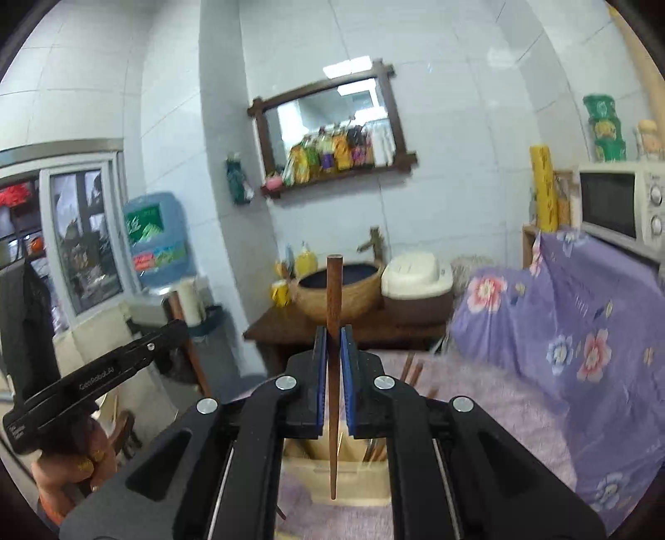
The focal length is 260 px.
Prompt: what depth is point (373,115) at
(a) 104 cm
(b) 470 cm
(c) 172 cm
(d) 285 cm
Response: a

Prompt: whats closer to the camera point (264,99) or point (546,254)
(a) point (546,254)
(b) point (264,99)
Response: a

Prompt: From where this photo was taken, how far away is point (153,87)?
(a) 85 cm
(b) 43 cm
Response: a

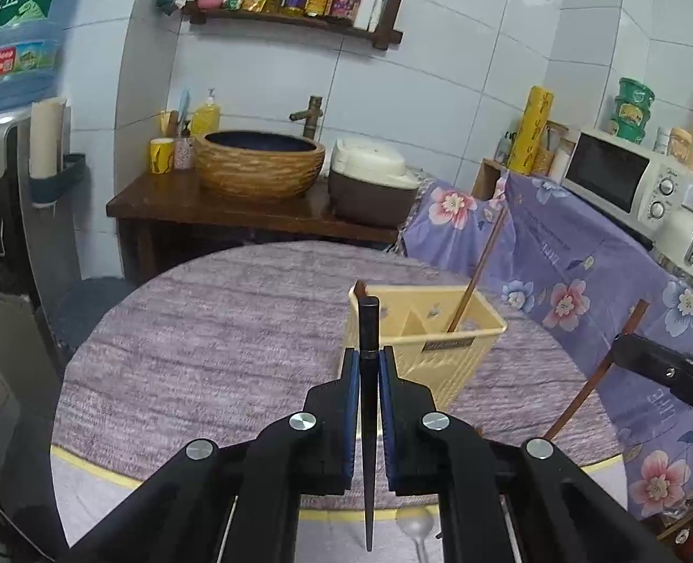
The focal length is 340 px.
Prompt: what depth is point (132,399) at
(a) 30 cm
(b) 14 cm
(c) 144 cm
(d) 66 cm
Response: a

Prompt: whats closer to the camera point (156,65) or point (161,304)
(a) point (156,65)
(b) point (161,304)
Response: b

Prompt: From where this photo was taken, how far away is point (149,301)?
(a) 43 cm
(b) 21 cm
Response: a

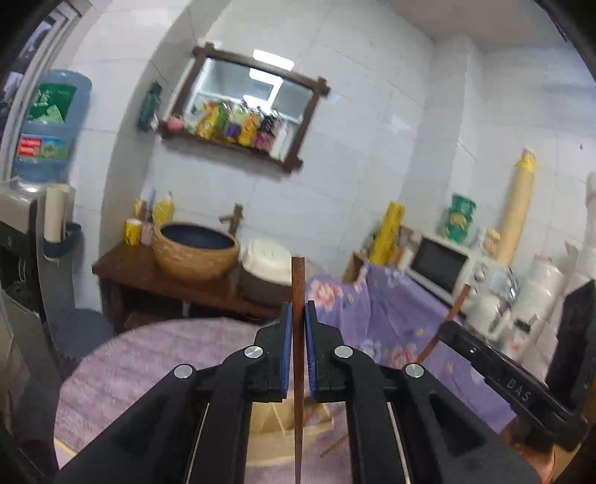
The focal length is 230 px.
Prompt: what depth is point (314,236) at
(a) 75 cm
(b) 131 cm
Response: b

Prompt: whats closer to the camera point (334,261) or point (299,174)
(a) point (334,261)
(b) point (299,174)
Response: b

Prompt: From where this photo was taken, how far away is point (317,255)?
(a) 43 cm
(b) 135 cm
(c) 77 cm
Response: b

